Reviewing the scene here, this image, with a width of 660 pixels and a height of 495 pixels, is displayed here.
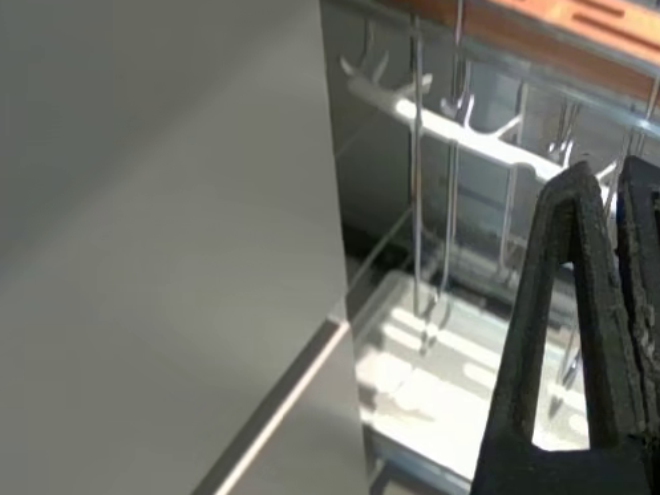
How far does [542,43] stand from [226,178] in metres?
0.221

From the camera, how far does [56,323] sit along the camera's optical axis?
32.2 centimetres

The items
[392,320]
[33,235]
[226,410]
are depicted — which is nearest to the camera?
[33,235]

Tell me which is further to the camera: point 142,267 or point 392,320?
point 392,320

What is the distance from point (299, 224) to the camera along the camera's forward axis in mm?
445

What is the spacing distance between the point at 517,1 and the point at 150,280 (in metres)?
0.268

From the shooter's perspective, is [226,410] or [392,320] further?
[392,320]

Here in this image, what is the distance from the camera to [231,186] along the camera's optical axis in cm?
37.9

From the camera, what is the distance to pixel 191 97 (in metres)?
0.331

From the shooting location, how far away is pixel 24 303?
1.004 ft

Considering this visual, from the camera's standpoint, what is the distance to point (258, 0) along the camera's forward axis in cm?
33.8

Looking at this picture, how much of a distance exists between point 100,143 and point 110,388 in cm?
11.0

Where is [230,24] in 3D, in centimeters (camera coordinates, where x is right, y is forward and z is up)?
(-3.5, 33.1, 8.2)

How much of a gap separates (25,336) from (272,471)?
0.264 metres

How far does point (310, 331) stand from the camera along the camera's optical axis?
0.507 metres

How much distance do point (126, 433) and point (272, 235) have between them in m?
0.107

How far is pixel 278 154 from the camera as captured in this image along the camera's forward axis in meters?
0.401

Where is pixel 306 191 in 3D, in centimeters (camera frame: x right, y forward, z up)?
(-1.1, 44.0, 2.8)

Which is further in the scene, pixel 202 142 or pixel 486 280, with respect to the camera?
pixel 486 280

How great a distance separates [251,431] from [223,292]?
126 mm

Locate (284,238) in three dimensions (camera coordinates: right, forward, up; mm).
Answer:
(-21, 441, 5)

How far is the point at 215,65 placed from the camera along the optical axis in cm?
33.4

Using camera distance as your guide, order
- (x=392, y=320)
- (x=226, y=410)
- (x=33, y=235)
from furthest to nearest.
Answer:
(x=392, y=320) > (x=226, y=410) > (x=33, y=235)
